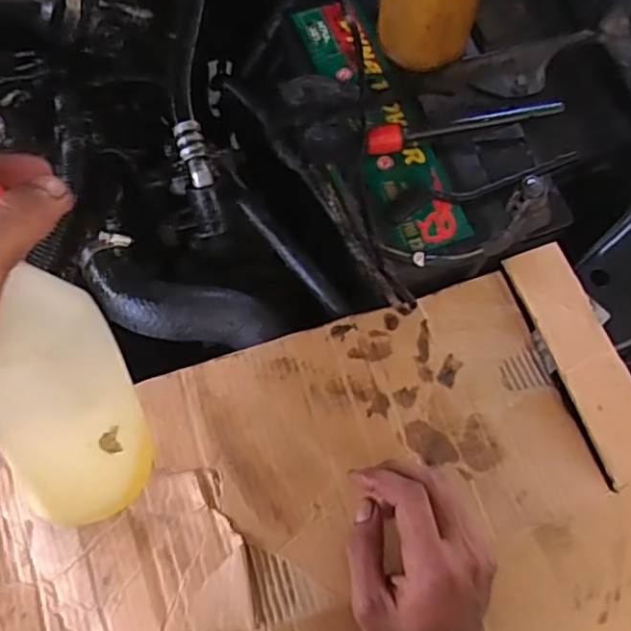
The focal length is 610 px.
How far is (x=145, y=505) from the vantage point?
0.44 meters

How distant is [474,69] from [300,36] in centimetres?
16.7

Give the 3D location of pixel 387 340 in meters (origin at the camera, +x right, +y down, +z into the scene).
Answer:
(0.057, 0.019, 0.483)

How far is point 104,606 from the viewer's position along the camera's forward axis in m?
0.42

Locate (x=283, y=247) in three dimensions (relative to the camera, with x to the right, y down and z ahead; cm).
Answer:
(-2.7, -5.8, 51.7)

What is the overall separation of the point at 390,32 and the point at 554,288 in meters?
0.27

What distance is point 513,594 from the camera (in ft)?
1.49

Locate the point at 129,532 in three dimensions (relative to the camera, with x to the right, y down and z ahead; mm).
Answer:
(-133, 155, 438)

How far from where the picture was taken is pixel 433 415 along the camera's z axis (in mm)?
469

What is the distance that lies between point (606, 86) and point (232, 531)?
569 mm

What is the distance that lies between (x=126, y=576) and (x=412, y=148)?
0.41 m

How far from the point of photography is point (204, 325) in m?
0.48

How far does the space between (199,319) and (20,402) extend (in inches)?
8.10

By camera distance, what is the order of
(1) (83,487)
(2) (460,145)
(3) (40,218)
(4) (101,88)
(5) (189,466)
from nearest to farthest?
(3) (40,218) < (1) (83,487) < (5) (189,466) < (2) (460,145) < (4) (101,88)

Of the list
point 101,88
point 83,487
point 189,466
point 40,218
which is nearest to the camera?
point 40,218

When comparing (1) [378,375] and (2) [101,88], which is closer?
(1) [378,375]

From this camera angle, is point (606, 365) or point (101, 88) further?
point (101, 88)

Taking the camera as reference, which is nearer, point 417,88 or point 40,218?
point 40,218

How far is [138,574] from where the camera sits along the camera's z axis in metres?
0.43

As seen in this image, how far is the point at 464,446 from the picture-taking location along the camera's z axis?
0.46 metres

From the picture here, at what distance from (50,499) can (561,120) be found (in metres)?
0.61

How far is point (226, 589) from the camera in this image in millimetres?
423

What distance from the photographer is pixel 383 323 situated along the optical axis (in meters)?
0.48
